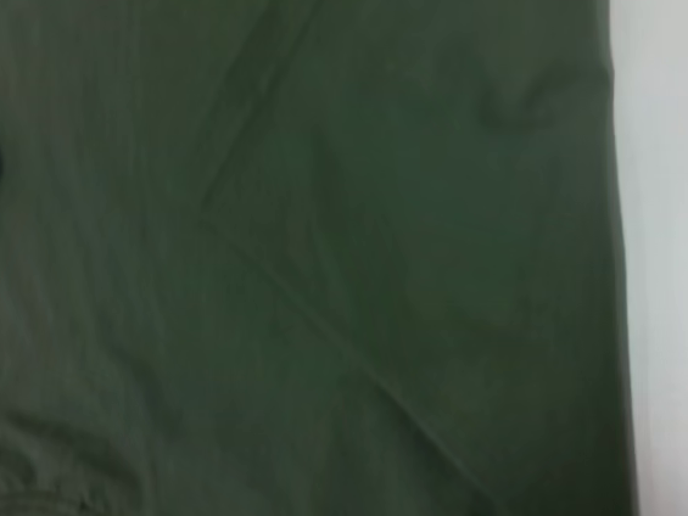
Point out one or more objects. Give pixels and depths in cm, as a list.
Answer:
- shirt (319,273): 25.1 cm

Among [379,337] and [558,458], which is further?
[379,337]

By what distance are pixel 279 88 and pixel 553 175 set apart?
0.112 metres

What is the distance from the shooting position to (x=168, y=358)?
0.297 metres

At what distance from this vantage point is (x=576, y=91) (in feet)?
0.667

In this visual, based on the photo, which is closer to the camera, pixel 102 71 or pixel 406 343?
pixel 406 343

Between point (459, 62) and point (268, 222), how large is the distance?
0.292ft

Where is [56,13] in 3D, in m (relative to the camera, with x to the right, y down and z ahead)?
(-0.143, -0.121, 0.373)

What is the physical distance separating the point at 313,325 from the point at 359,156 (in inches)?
2.33

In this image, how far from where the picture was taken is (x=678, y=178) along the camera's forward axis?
18.6 centimetres

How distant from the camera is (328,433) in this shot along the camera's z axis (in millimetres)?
243

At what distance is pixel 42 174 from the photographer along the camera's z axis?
1.206 ft

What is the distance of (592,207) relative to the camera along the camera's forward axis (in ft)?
0.648

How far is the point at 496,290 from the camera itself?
0.690 feet

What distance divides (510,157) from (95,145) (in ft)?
0.687

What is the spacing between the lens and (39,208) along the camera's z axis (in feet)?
1.199

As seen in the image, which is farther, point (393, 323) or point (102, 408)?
point (102, 408)

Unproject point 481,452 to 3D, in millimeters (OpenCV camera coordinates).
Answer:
(39, 55, 210)
